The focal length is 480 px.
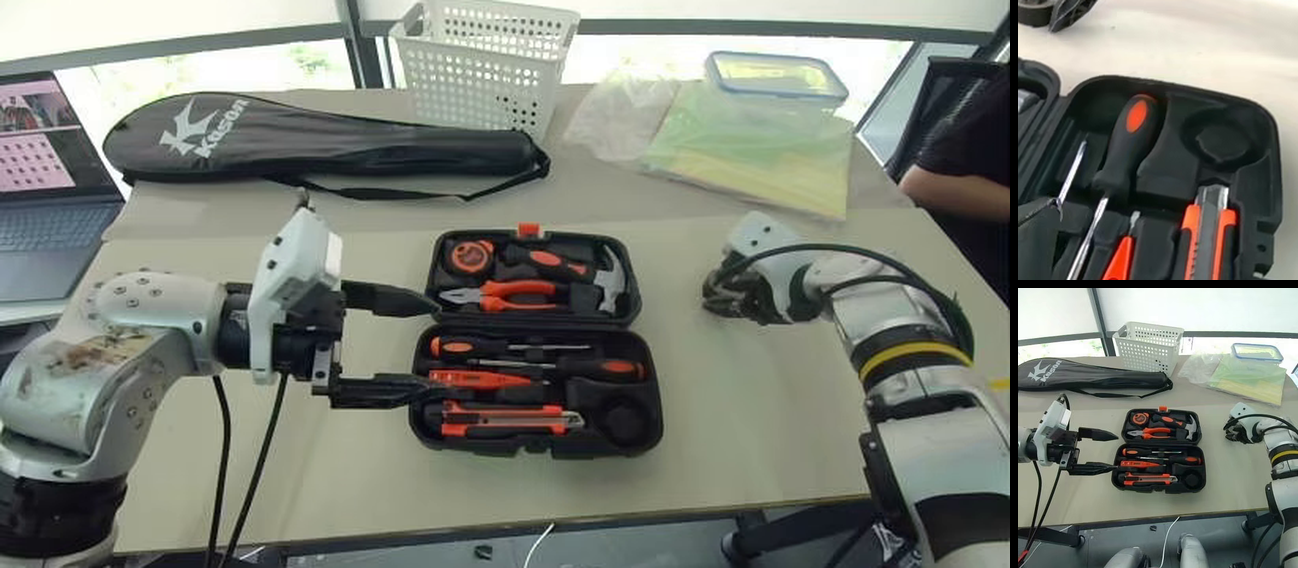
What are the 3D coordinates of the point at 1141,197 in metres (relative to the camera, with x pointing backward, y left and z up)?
(-0.277, 0.009, -0.034)

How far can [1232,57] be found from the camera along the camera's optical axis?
0.42 metres

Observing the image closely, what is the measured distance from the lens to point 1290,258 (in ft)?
0.88

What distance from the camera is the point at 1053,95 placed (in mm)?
325

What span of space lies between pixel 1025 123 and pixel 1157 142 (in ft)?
0.27

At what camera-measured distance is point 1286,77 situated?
0.40m

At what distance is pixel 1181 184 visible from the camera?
0.28 meters

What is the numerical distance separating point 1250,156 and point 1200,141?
0.03 meters

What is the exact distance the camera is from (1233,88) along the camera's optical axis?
1.259ft

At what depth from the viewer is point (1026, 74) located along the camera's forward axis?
347mm

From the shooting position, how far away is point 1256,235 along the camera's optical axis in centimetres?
24.1

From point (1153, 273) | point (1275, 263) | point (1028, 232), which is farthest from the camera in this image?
point (1275, 263)

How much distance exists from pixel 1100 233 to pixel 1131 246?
1.7 centimetres

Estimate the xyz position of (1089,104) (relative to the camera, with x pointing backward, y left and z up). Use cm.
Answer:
(-33.3, 4.6, 2.4)

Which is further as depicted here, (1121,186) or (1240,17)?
(1240,17)

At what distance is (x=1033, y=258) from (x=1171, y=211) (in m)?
0.20

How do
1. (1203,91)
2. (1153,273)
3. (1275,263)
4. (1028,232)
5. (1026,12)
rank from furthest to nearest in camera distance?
(1026,12), (1203,91), (1275,263), (1153,273), (1028,232)

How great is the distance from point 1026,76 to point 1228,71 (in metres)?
0.16

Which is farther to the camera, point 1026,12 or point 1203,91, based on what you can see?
point 1026,12

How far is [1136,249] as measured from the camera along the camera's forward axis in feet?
0.79

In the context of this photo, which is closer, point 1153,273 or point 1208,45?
point 1153,273

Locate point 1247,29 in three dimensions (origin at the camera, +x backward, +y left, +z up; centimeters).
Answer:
(-45.4, -8.4, 10.2)
